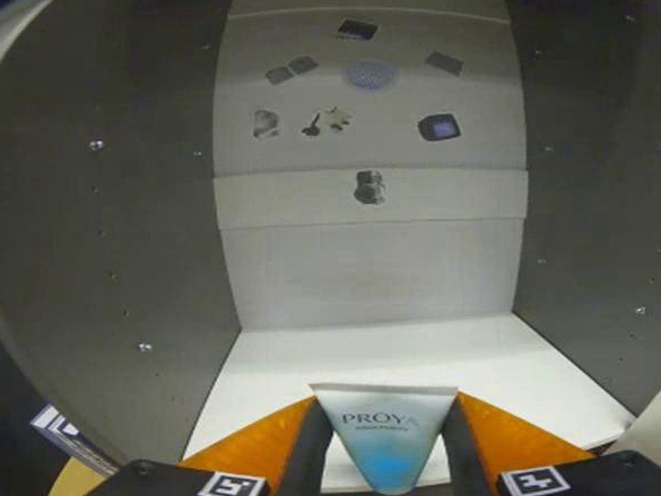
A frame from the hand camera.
* **distant one of the white cabinet at (375, 362), point (633, 231):** the white cabinet at (375, 362)
* **depth of point (157, 333):** 25.2 cm
* **further back: point (555, 484) or point (306, 99):** point (306, 99)
* **point (122, 243) observed depth:** 22.2 cm
* **camera depth of point (294, 383):** 32.5 cm
